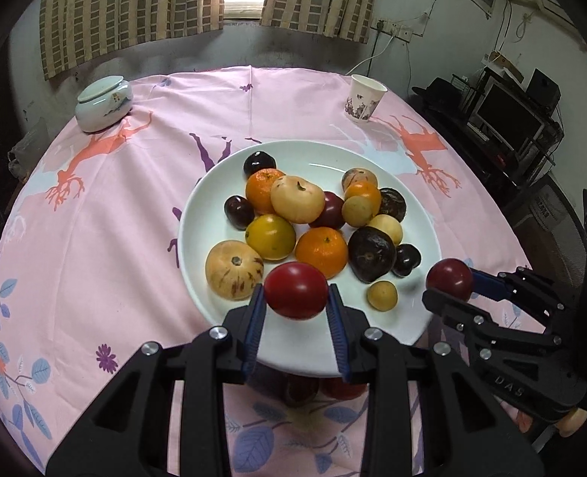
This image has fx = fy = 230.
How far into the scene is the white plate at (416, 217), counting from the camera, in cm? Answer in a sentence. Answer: In camera coordinates, the white plate at (416, 217) has a depth of 24.1 cm.
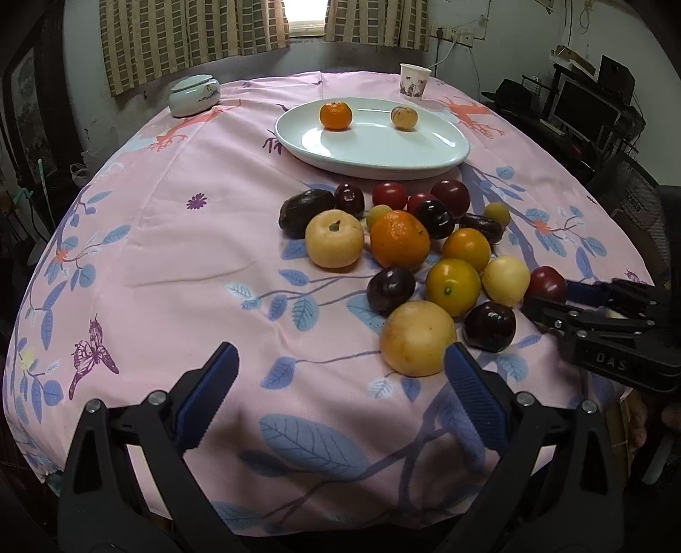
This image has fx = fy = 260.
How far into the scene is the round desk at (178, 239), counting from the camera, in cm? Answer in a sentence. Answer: In camera coordinates, the round desk at (178, 239) has a depth of 21.2 cm.
